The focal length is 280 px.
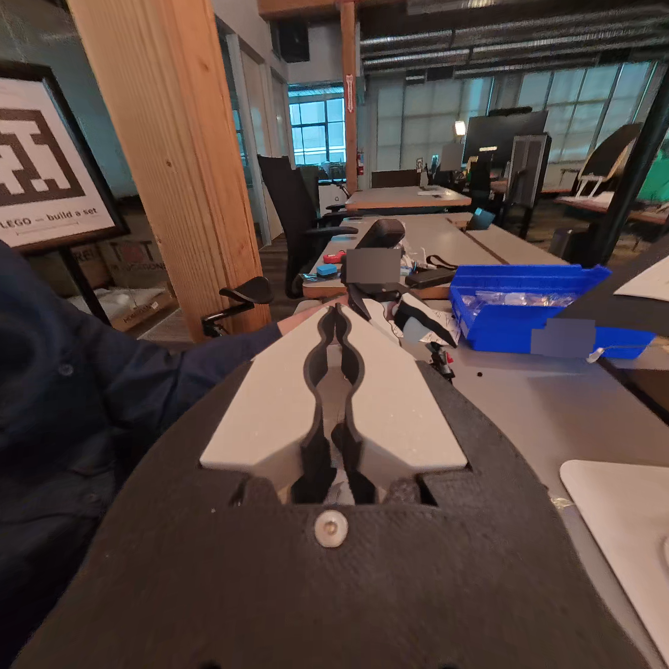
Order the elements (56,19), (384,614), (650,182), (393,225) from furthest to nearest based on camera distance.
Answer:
(650,182) > (56,19) > (393,225) > (384,614)

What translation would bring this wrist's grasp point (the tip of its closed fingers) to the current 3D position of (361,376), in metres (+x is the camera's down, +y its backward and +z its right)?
(0.029, 0.062, 0.008)

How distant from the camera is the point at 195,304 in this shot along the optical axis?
0.711 meters

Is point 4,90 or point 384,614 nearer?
point 384,614

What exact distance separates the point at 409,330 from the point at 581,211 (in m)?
3.090

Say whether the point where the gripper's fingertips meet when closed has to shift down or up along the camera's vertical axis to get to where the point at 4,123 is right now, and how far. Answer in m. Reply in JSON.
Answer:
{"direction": "up", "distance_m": 0.364}

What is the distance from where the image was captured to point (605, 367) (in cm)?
47.1

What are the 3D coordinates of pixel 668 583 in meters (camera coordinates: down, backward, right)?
(0.206, -0.233, 0.277)

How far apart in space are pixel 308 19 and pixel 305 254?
17.164 feet

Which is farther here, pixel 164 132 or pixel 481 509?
pixel 164 132

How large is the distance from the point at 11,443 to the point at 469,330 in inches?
23.55

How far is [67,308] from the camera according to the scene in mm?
348

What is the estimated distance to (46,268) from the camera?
2.046 meters

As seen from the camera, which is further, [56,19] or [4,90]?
[56,19]

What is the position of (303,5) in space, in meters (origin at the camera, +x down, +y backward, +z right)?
(-4.207, -3.588, -0.399)

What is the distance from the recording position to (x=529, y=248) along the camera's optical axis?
3.181 feet

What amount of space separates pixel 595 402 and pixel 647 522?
0.175 metres

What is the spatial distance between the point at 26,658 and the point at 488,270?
28.97 inches

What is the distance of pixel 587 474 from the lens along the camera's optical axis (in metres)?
0.315

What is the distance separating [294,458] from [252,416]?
16 millimetres

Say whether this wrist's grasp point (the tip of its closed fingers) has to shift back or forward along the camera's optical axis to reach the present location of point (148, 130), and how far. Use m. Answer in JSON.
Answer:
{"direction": "forward", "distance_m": 0.373}

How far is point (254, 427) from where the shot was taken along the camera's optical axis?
7.2cm

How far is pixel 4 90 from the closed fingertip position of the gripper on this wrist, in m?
0.800

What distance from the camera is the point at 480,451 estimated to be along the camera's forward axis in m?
0.067

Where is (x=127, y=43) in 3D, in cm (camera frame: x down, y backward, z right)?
(-48.0, -46.3, -34.2)

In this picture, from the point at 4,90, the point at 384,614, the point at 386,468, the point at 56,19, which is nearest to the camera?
the point at 384,614

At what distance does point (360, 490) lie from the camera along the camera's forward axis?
1.013ft
